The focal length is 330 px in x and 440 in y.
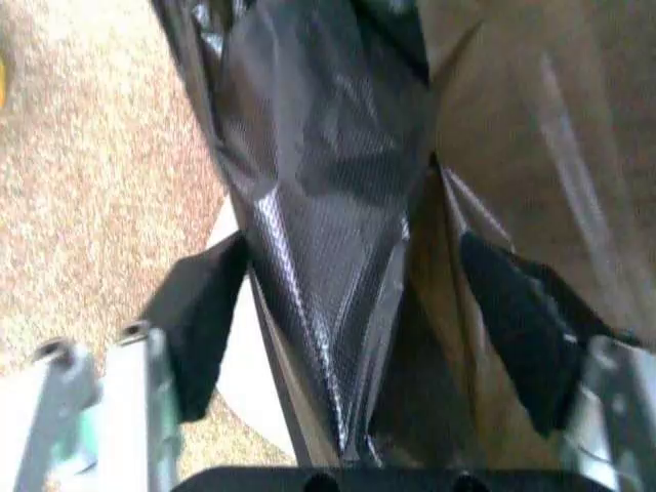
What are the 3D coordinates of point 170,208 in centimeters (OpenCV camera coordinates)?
(-15.2, -2.8, 32.2)

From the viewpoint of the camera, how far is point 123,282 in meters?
0.293

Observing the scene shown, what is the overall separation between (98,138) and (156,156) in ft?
0.158

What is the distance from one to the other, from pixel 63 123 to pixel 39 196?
0.174ft

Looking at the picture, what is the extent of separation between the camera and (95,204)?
0.291 meters

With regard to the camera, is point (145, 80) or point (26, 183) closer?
point (26, 183)

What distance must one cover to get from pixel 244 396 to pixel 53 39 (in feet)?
0.963

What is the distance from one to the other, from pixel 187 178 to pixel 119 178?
0.059 m

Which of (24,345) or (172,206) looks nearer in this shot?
(24,345)

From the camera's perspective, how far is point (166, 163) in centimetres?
32.7

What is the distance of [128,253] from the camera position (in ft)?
0.980

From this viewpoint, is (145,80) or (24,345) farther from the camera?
(145,80)

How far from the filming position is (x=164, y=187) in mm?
323

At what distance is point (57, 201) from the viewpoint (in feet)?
0.911

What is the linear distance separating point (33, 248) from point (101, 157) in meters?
0.078

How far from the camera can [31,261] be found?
0.864ft

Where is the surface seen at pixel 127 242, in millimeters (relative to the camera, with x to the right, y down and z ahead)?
(-181, -3, 300)

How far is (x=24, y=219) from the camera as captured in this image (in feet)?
0.869

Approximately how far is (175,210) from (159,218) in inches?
0.63

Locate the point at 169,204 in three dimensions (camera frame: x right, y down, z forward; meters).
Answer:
(-0.153, -0.031, 0.323)

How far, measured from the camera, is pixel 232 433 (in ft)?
1.018
